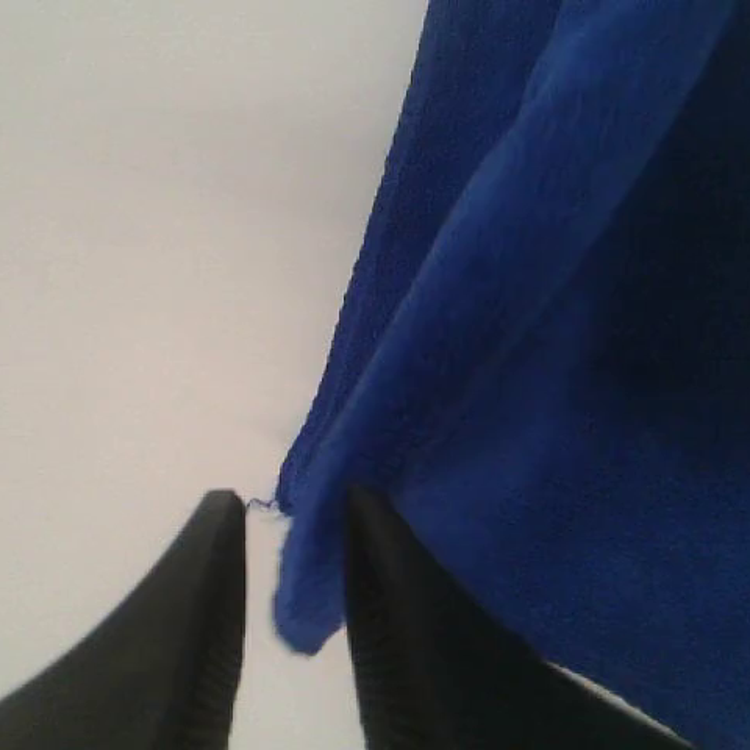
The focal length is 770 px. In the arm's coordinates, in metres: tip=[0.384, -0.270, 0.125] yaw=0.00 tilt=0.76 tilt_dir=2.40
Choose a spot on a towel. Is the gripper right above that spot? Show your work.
Towel: pixel (564, 391)
Going straight down, the gripper lands at: (485, 507)
Offset right in the picture ≈ 0.019 m
Offset up in the picture ≈ 0.028 m
Picture right, in the arm's axes = (cos(yaw), sin(yaw)) = (cos(0.00), sin(0.00)) = (1.000, 0.000)
Picture up, in the arm's axes = (-sin(yaw), cos(yaw)) = (0.000, 1.000)
Move = offset right · picture right + offset up · picture up = 0.019 · (1.000, 0.000) + 0.028 · (0.000, 1.000) = (0.019, 0.028) m
Goal = tip + move = (0.384, -0.270) + (0.019, 0.028) = (0.403, -0.242) m
Length of the move = √(0.019² + 0.028²) = 0.034 m
Lined up (within 0.02 m)? 0.034 ≥ 0.02, so no
